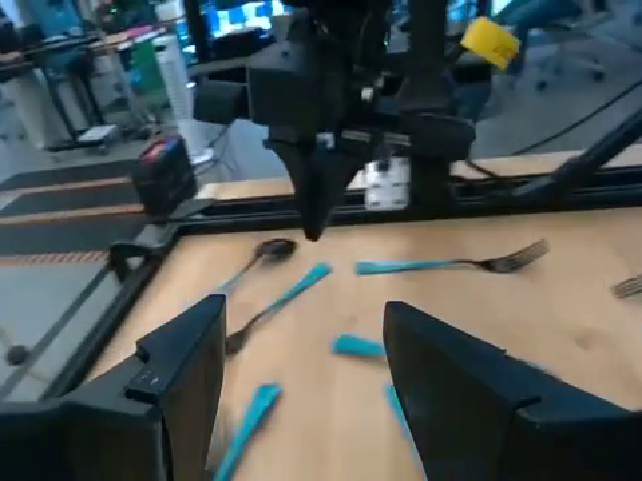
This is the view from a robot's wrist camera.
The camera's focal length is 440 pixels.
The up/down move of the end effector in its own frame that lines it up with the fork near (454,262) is 12.9 centimeters down.
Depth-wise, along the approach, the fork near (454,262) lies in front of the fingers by 35.4 centimeters.
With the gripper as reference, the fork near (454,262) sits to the right.
